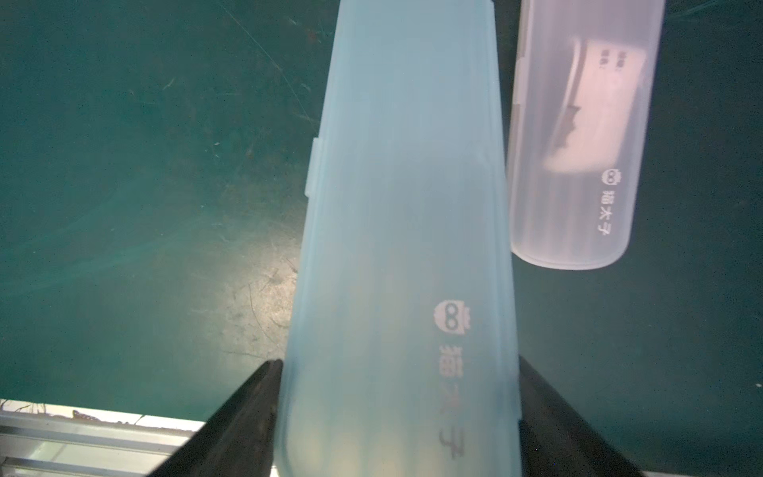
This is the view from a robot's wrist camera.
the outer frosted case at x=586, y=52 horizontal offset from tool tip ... 5 inches to the right.
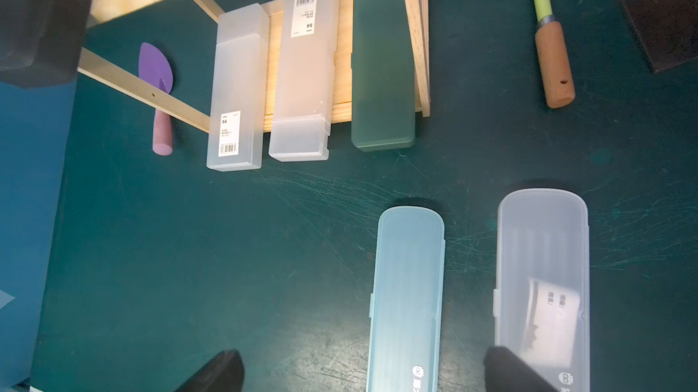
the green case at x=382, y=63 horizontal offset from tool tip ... 1 inch to the right.
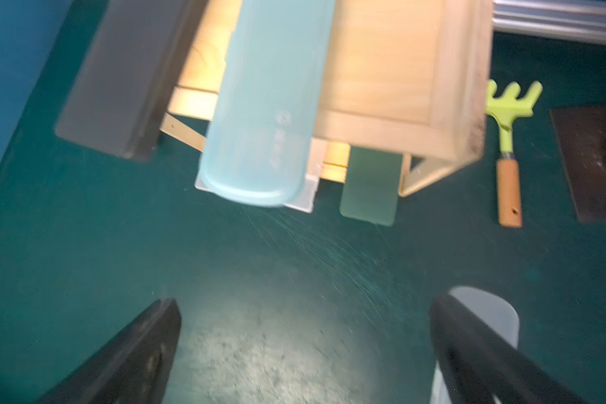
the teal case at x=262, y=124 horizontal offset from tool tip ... 1 inch to the left.
